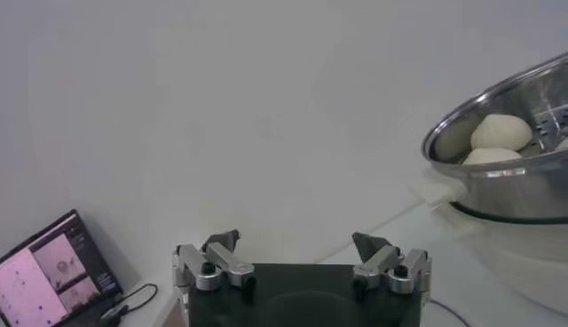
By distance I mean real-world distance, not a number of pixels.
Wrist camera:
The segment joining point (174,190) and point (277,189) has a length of 263 mm.
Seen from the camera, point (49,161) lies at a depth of 755 mm.
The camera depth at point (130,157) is 735 mm.
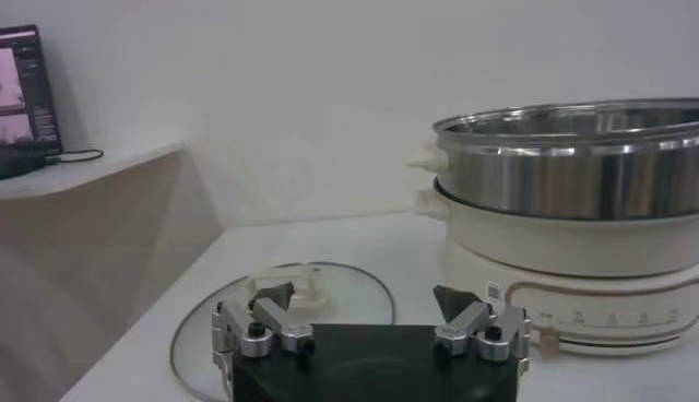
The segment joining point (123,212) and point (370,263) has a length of 628 mm.
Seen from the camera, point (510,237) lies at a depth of 353 mm.
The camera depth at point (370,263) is 599 mm.
